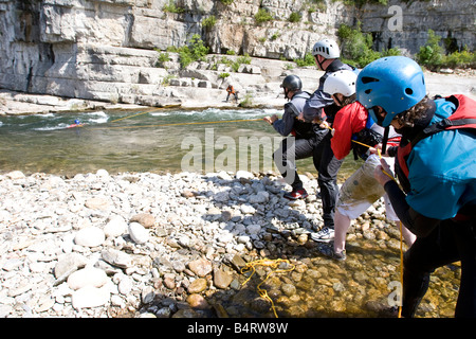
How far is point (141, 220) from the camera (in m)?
3.91
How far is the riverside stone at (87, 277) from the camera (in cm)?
281.4
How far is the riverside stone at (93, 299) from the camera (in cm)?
265.2
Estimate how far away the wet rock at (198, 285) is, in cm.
298.0
